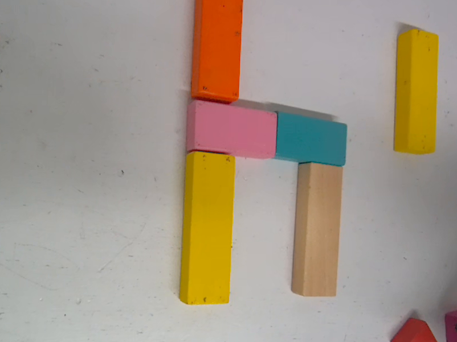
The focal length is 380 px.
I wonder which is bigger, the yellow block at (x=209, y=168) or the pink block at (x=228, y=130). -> yellow block
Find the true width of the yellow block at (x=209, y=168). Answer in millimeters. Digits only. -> 31
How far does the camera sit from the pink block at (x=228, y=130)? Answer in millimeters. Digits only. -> 242
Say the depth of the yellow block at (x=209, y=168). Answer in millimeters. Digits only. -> 238
